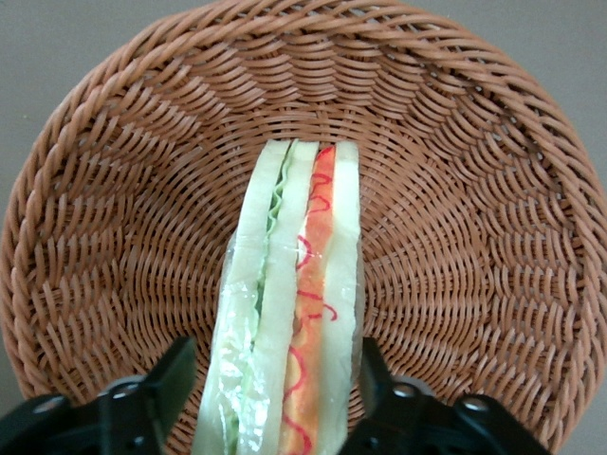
Operator: Sideways move to line up with the sandwich @ <295, 313>, please.
Robot: 0.8 cm right
Operator: quick one: wrist camera frame, up or down for the fingers to point at the sandwich @ <295, 313>
Robot: up
Operator: Give me the range from the camera to the sandwich @ <295, 313>.
Robot: 13.1 cm
